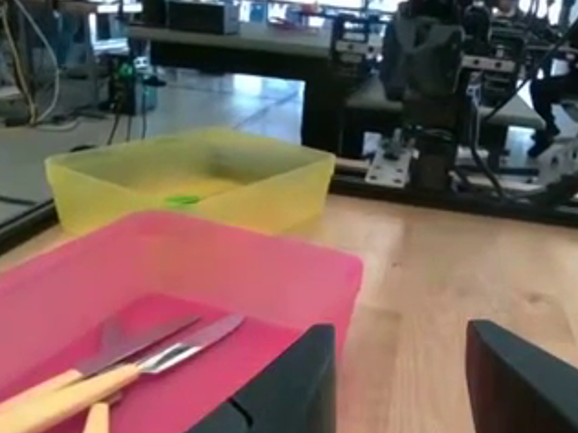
Question: quick q: the point at (32, 329) farther from cam than the point at (10, 103)? Return a boolean.
Answer: false

Question: quick q: the point at (189, 145) farther from cam than the point at (10, 177)? Return a boolean.
Answer: false

Question: quick q: the point at (373, 22) farther from cam than the point at (88, 298)? Return a boolean.
Answer: true

Question: Looking at this photo, what's the depth of the point at (123, 202) (centimetres)?
Answer: 53.4 cm

Question: what's the real distance the point at (10, 177) to the point at (123, 202)
(Unit: centimetres)
Answer: 296.4 cm

